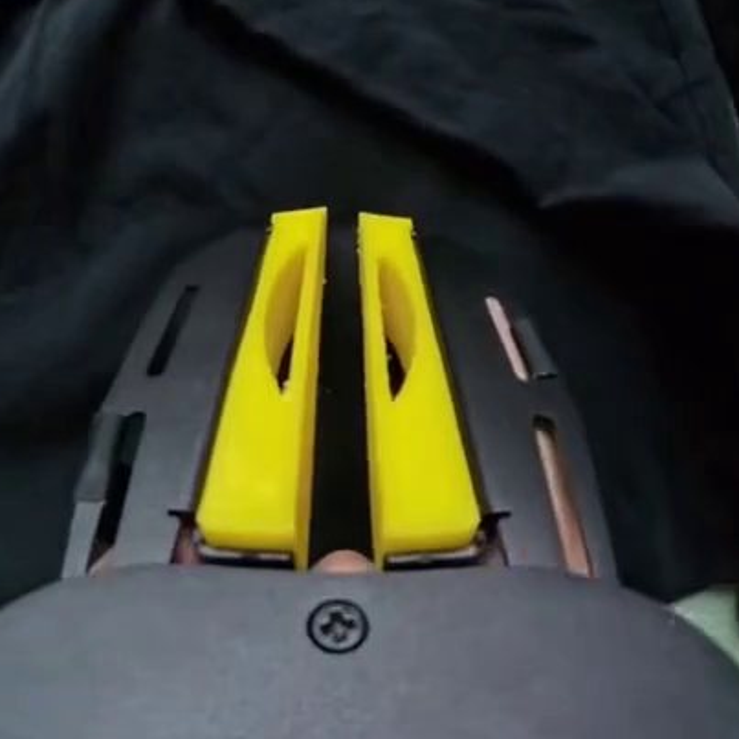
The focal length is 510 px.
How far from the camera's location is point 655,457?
0.582ft

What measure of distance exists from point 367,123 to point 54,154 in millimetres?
132

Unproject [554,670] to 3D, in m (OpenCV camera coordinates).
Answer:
(0.019, 0.033, 0.050)

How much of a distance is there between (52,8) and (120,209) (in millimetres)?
110

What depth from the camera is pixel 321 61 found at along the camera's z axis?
16.9 centimetres

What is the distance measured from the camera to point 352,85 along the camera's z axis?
0.170 meters

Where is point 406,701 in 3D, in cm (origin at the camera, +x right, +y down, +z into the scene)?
(0.4, 3.4, 4.8)

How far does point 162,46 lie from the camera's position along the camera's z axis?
0.173m

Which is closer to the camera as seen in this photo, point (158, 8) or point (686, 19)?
point (686, 19)

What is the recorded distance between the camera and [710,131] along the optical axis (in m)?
0.152

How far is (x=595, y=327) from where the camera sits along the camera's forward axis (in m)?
0.173

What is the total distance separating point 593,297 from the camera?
172 mm

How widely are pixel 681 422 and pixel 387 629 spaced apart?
0.166m

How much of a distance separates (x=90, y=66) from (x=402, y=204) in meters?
0.144

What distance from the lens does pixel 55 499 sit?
7.69 inches

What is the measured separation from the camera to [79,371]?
0.622 feet

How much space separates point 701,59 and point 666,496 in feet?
0.546

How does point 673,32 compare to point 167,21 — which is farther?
point 167,21

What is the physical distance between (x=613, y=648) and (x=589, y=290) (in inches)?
5.68

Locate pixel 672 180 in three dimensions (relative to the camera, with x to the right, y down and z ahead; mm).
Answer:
(106, -60, 152)
